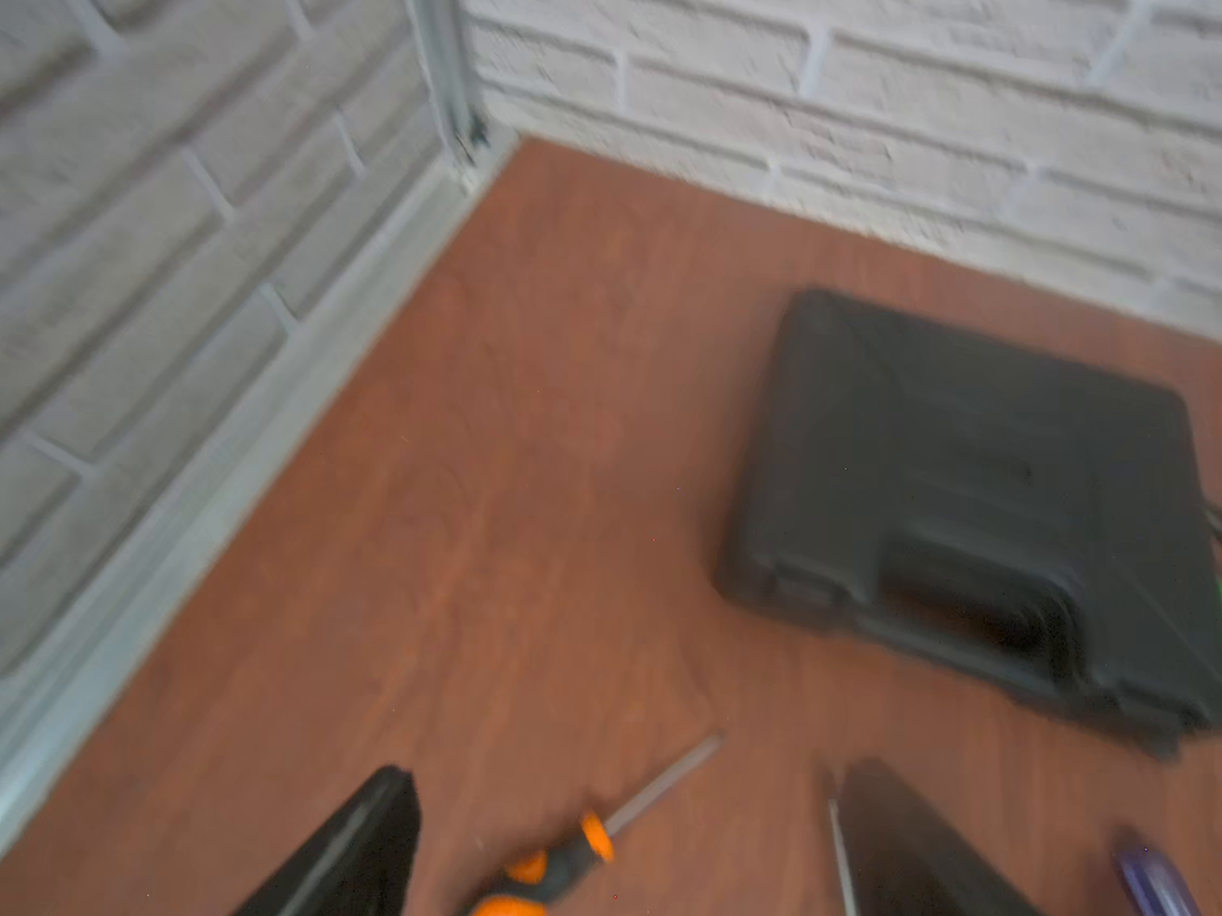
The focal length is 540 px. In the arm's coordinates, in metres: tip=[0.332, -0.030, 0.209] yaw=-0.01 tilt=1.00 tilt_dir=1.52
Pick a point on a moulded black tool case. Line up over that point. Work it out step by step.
Moulded black tool case: pixel (971, 505)
Where the gripper would land: (608, 799)
Offset right in the image ≈ 0.178 m
Offset up in the image ≈ 0.119 m
Image right, in the arm's axes = (cos(yaw), sin(yaw)) = (cos(-0.01), sin(-0.01)) = (1.000, -0.010)
Image up, in the arm's axes = (-sin(yaw), cos(yaw)) = (0.010, 1.000)
Move = offset right · image right + offset up · image up = 0.178 · (1.000, -0.010) + 0.119 · (0.010, 1.000) = (0.179, 0.117) m
Goal = tip + move = (0.332, -0.030) + (0.179, 0.117) = (0.511, 0.087) m
Length of the move = √(0.179² + 0.117²) = 0.214 m
Lined up to begin with (within 0.02 m)? 0.214 ≥ 0.02, so no
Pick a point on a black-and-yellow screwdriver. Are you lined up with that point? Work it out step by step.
Black-and-yellow screwdriver: pixel (519, 895)
Where the gripper would land: (608, 799)
Offset right in the image ≈ -0.037 m
Offset up in the image ≈ -0.033 m
Image right, in the arm's axes = (cos(yaw), sin(yaw)) = (cos(-0.01), sin(-0.01)) = (1.000, -0.010)
Image up, in the arm's axes = (-sin(yaw), cos(yaw)) = (0.010, 1.000)
Move = offset right · image right + offset up · image up = -0.037 · (1.000, -0.010) + (-0.033) · (0.010, 1.000) = (-0.037, -0.033) m
Goal = tip + move = (0.332, -0.030) + (-0.037, -0.033) = (0.295, -0.063) m
Length of the move = √((-0.037)² + (-0.033)²) = 0.050 m
Lined up (within 0.02 m)? 0.050 ≥ 0.02, so no
